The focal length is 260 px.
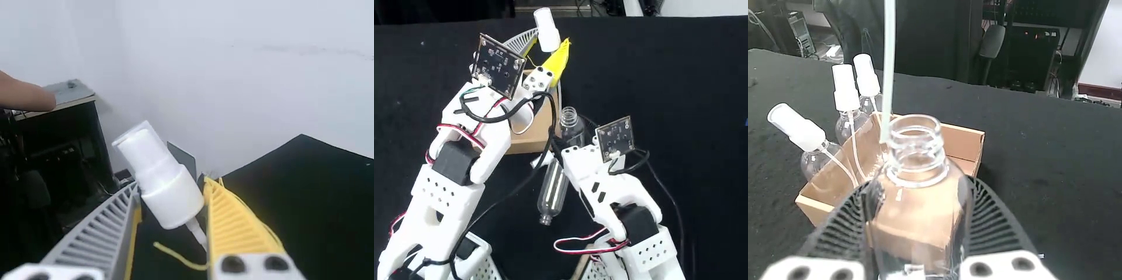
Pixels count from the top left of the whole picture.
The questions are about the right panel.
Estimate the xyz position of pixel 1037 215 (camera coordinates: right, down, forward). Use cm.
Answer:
(11.0, 8.1, 27.7)

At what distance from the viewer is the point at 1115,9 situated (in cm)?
129.1

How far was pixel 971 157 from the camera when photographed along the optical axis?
336mm

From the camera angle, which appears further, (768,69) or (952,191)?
(768,69)

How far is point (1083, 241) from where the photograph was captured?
0.832 ft

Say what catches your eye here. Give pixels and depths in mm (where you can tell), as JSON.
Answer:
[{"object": "upright open bottle", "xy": [917, 154]}, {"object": "cardboard box", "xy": [966, 146], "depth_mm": 329}]

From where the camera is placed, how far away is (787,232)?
0.29m

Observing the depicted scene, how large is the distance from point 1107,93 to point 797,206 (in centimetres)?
172.5

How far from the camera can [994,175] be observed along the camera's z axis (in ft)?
1.05

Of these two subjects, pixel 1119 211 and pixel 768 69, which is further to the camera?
pixel 768 69

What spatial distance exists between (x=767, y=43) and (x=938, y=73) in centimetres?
156.5

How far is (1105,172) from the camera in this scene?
0.31m

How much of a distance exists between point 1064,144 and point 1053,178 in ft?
0.20

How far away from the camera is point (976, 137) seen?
315 millimetres

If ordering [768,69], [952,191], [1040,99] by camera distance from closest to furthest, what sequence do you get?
[952,191], [1040,99], [768,69]

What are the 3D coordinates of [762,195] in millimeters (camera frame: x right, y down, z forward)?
(-207, 72, 327)

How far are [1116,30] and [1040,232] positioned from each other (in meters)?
1.50

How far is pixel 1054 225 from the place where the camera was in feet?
0.88
